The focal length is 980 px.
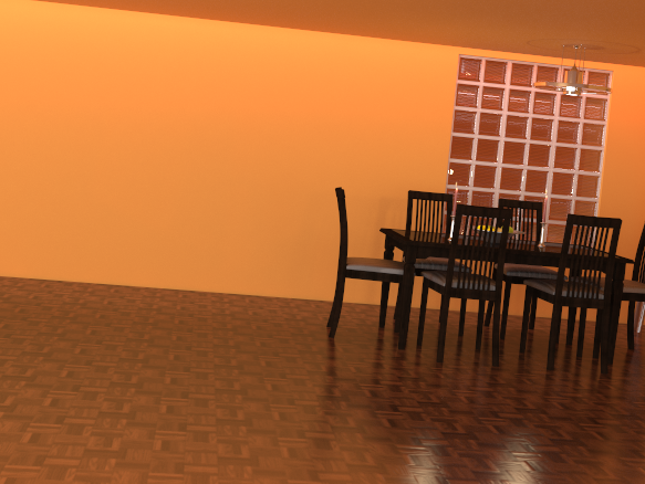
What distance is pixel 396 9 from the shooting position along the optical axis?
4.66 meters

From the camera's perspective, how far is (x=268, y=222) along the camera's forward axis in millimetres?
6434

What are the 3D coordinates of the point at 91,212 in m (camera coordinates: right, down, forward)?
(-1.48, -0.19, 6.29)

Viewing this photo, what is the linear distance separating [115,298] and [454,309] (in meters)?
2.26

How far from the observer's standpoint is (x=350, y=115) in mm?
6420

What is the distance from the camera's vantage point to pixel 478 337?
17.6 ft

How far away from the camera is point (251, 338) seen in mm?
5100

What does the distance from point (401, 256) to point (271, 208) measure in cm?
93

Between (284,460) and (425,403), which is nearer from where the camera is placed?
(284,460)

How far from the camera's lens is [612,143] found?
6653 millimetres

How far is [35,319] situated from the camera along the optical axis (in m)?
5.05

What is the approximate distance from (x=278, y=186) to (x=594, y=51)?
2162 millimetres

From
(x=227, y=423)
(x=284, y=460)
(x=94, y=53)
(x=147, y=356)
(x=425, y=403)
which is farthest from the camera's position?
(x=94, y=53)

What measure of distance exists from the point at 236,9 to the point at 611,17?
2004 millimetres

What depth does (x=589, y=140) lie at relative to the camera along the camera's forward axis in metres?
6.65

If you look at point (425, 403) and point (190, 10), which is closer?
point (425, 403)

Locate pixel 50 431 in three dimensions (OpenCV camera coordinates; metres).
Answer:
(-0.90, 0.63, 3.30)

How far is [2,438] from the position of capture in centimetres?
319

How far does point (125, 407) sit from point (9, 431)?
0.50m

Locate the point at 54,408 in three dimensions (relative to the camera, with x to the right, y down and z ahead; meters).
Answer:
(-0.96, 0.59, 3.57)

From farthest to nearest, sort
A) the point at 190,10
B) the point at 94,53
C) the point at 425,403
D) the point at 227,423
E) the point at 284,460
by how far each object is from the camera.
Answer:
1. the point at 94,53
2. the point at 190,10
3. the point at 425,403
4. the point at 227,423
5. the point at 284,460

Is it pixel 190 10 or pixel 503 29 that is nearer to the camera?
pixel 503 29

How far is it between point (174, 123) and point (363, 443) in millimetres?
3334
